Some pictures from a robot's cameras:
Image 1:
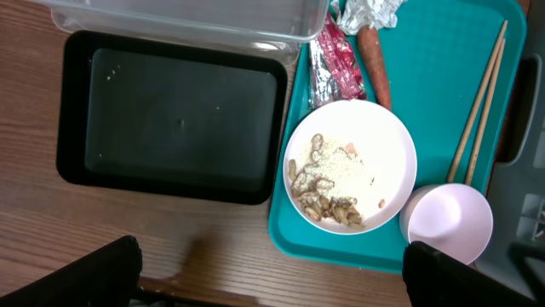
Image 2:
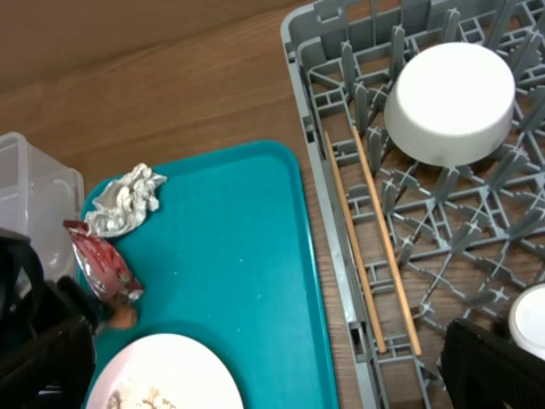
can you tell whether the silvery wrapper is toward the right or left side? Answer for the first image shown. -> Right.
